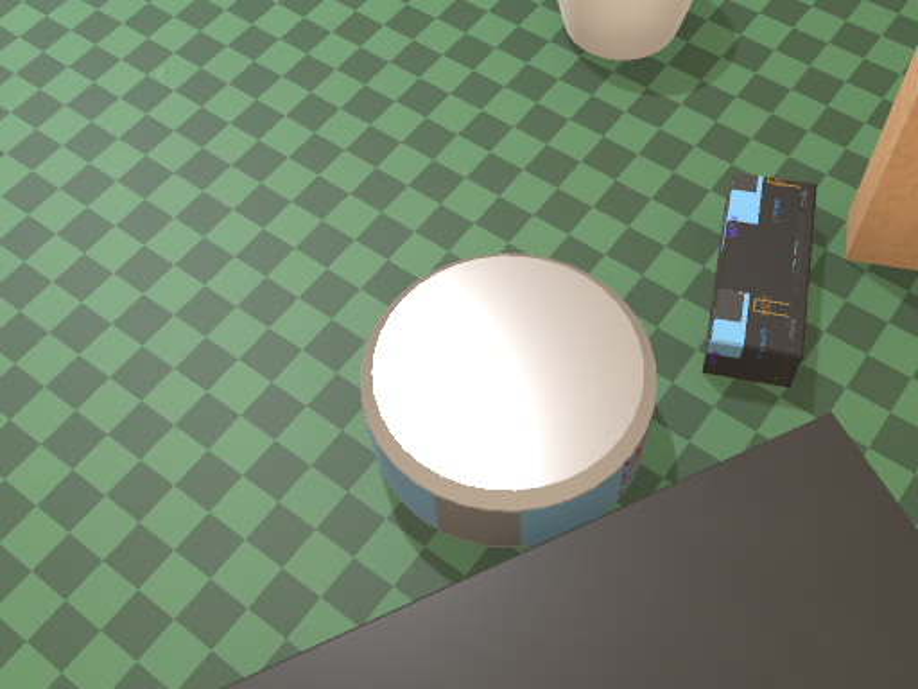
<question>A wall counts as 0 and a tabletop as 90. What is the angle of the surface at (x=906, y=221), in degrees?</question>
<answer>0°</answer>
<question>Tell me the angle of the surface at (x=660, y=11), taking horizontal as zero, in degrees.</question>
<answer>83°</answer>
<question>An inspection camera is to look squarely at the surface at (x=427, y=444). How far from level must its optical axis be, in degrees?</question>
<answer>90°</answer>
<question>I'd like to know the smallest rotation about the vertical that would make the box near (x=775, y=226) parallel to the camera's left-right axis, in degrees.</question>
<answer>77°</answer>
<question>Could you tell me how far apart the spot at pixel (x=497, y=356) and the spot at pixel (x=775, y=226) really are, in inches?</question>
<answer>4 inches</answer>
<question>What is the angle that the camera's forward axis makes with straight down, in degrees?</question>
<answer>32°</answer>
